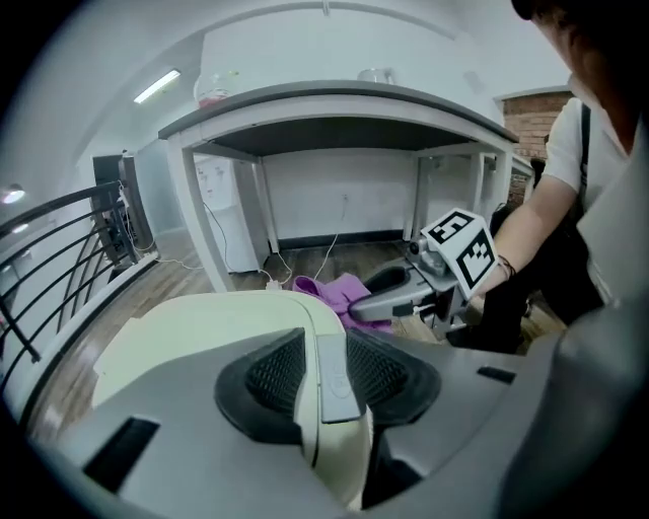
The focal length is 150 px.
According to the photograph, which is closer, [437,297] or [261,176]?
[437,297]

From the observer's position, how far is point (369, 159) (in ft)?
3.166

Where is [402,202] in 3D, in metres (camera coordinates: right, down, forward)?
(0.615, -0.416, 1.127)

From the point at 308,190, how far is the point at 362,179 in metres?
0.396

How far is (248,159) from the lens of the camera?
29.44 inches

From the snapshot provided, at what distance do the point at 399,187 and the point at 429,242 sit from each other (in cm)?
111.1

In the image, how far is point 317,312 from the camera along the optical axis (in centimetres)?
13.7

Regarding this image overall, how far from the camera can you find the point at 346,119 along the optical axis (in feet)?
1.170

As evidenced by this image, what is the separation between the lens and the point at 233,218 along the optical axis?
2.589 ft

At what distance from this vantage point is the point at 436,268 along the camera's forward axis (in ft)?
0.515

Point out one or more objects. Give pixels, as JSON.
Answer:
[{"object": "trash bin", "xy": [184, 325]}]

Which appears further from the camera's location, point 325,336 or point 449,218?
point 449,218

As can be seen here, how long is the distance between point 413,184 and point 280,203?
3.360 feet

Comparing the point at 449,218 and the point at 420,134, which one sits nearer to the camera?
the point at 449,218

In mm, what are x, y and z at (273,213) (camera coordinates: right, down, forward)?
(-394, -308, 1110)

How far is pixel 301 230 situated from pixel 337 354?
1127 mm

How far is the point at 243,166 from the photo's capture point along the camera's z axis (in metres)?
0.784

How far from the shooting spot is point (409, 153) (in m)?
0.941
